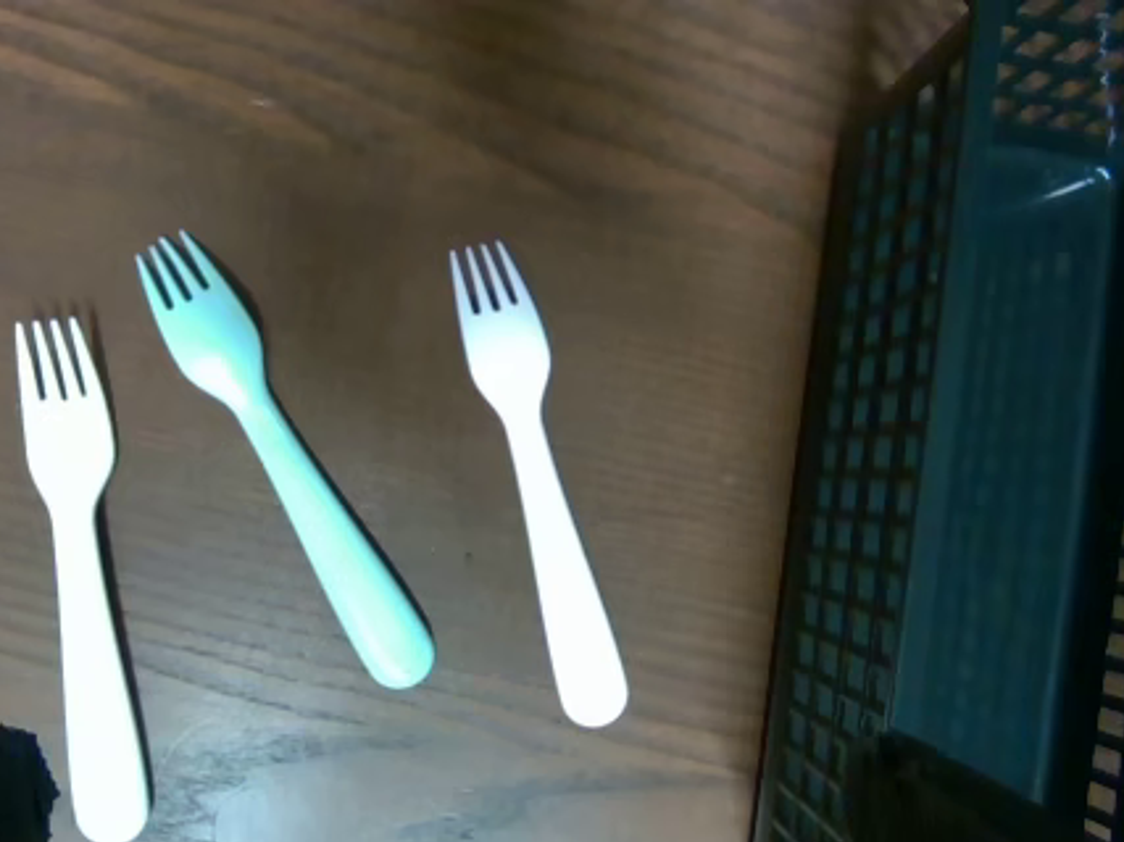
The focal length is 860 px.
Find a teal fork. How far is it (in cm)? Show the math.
Location: (201, 314)
Opposite edges: (158, 243), (408, 684)
Size in pixels = sqrt((408 - 158)^2 + (684 - 243)^2) = 507 px
Real size: about 15.9 cm
Distance = focal length * real size / size in pixels = 860 * 15.9 / 507 = 27.0 cm
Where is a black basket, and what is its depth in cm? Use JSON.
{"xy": [1025, 609], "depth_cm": 28.9}
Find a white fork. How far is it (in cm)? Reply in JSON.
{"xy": [67, 411], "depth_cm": 26.1}
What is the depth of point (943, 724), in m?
0.29
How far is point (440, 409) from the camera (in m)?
0.28
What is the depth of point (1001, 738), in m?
0.29
